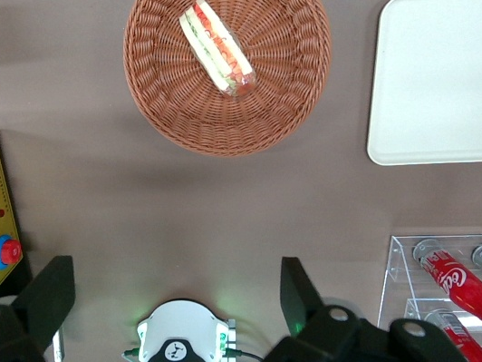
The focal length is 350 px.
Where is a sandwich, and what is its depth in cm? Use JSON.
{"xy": [217, 47], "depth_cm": 44.9}
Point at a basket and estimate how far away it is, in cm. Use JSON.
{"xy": [276, 103], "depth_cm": 55.4}
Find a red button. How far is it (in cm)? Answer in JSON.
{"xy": [11, 252], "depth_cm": 60.3}
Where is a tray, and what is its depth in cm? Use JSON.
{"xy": [439, 81], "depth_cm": 54.7}
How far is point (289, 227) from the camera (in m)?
0.644
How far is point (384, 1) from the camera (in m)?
0.514
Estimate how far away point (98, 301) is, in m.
0.719
